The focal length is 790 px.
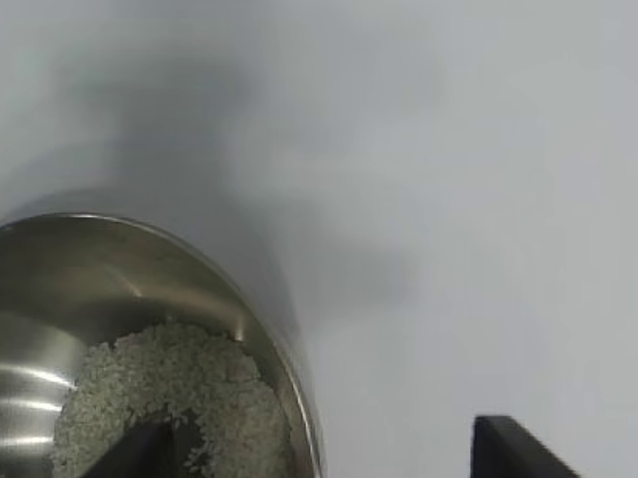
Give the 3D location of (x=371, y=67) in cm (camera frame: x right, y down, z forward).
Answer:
(2.5, -8.1, 38.1)

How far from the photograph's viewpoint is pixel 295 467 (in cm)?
34.5

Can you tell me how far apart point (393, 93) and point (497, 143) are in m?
0.05

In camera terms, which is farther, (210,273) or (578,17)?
(578,17)

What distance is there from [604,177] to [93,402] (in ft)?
0.83

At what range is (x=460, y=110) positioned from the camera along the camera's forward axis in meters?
0.37

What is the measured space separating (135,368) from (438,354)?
14.2 centimetres

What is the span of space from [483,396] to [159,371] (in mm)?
149

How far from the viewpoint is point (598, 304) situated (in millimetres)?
337

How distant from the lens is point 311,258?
1.215 feet

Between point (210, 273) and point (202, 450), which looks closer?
point (210, 273)

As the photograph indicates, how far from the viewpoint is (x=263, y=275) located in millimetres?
374

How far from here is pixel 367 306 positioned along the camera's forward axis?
360 millimetres

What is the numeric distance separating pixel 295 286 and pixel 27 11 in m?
0.21

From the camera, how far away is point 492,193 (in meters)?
0.36

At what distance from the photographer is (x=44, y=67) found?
1.394 ft

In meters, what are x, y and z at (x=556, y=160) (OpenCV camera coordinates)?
(0.104, -0.034, 0.352)

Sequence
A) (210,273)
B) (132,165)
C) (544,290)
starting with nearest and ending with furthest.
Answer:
1. (210,273)
2. (544,290)
3. (132,165)

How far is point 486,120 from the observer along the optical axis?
363 mm

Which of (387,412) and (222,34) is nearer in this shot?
(387,412)

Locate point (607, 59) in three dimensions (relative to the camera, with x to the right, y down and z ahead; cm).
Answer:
(12.6, -7.8, 35.5)

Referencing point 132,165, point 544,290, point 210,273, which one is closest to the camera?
point 210,273

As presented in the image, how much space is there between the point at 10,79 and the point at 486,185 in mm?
257
